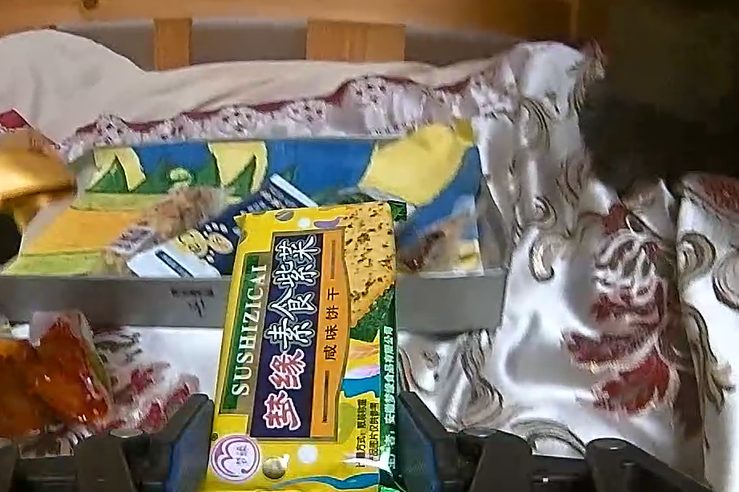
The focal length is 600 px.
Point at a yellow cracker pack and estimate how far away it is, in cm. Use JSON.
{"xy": [303, 425], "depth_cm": 13.6}
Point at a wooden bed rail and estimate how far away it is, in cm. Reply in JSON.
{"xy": [357, 19], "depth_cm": 66.8}
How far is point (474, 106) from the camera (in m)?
0.567
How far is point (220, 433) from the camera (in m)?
0.137
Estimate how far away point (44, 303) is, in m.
0.334
